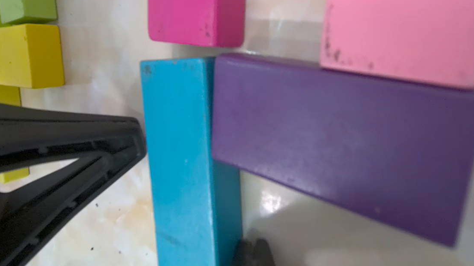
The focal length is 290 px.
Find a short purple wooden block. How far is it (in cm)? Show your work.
Position in the image: (365, 141)
Endpoints: (213, 118), (472, 169)
Apparent size = √((472 - 213)² + (169 - 118)²) = 264 px
Real size ≈ 5.9 cm
Distance from the camera = focal length × real size / apparent size = 290 × 5.9 / 264 = 6.5 cm
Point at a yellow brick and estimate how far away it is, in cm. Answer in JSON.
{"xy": [24, 55], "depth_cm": 14.4}
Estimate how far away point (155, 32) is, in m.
0.09
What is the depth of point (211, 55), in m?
0.10
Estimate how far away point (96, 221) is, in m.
0.15
